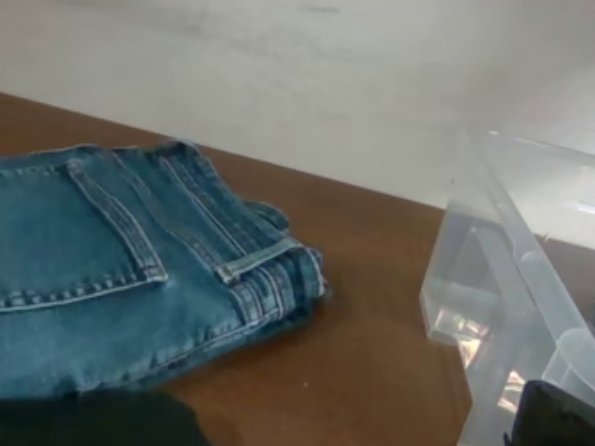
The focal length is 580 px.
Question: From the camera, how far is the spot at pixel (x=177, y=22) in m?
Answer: 0.580

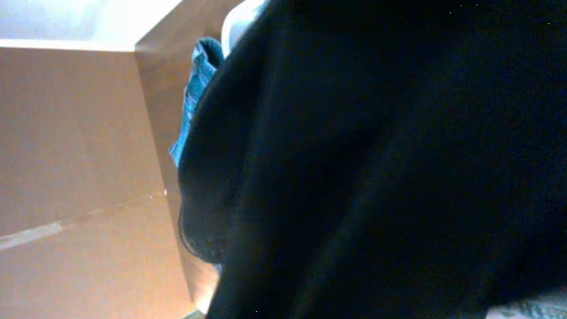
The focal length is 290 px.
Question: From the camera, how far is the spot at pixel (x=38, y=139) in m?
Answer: 0.676

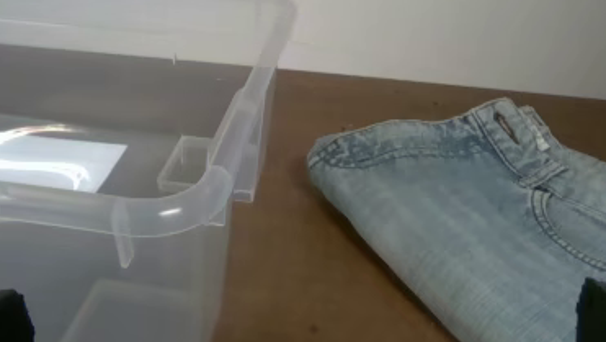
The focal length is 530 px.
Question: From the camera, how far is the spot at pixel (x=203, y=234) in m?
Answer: 0.199

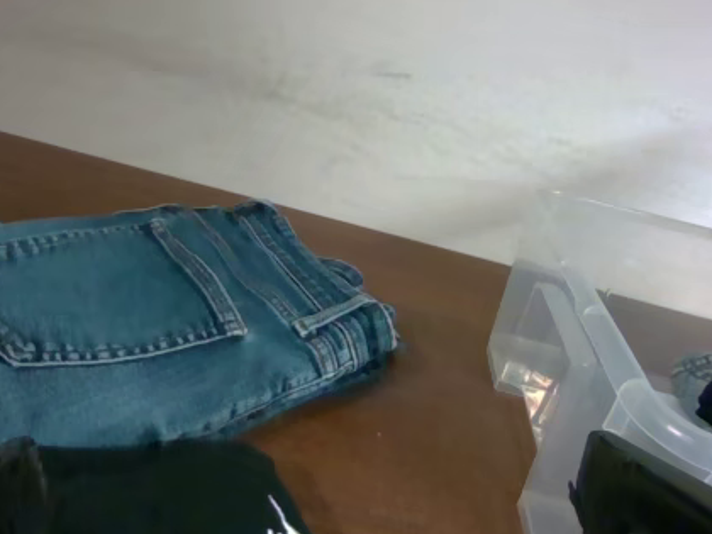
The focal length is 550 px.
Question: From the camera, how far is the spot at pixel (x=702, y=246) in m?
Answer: 0.423

